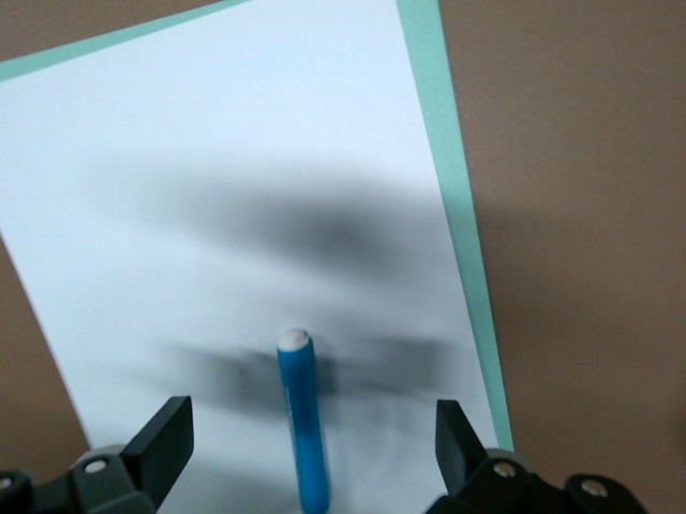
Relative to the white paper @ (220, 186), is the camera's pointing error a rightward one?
yes
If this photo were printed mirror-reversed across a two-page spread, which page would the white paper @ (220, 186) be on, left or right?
right
